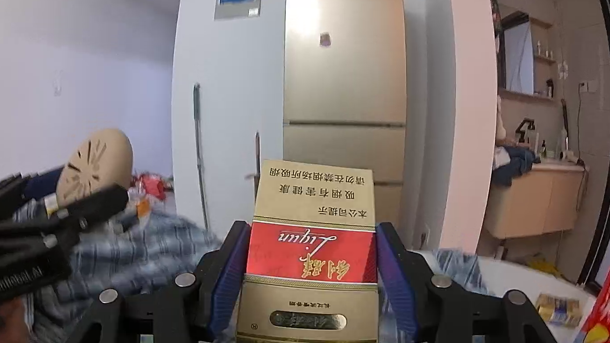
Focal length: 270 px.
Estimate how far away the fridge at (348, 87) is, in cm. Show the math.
Physical span ~ 51.1 cm
Endpoints: (284, 86), (405, 88)
Span in the image = sqrt((405 - 284)**2 + (88 - 86)**2) = 121 px
Distance = focal length * physical span / span in the image = 270 * 51.1 / 121 = 114.0 cm
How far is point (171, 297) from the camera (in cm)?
6.6
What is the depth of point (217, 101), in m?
1.713
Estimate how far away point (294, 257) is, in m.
0.107
